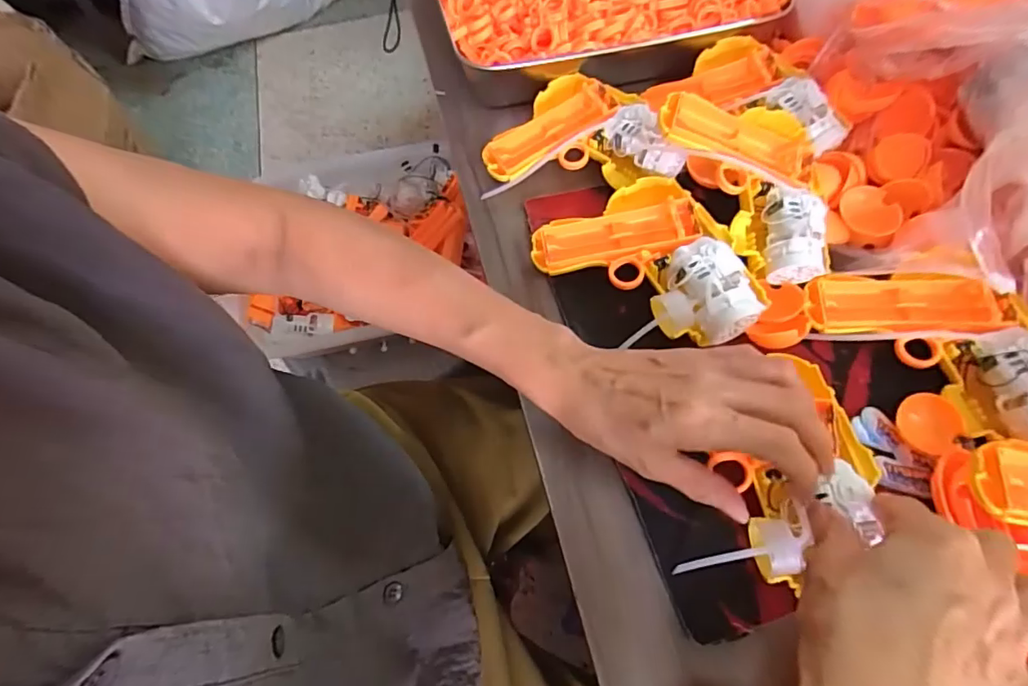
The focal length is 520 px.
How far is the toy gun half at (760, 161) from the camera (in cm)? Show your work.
Opposite edges: (680, 93), (811, 278)
True size ≈ 16.4 cm
Size in pixels = √((811 − 680)² + (278 − 93)²) = 227 px
Depth = focal length × true size ÷ size in pixels = 520 × 16.4 ÷ 227 = 37.6 cm
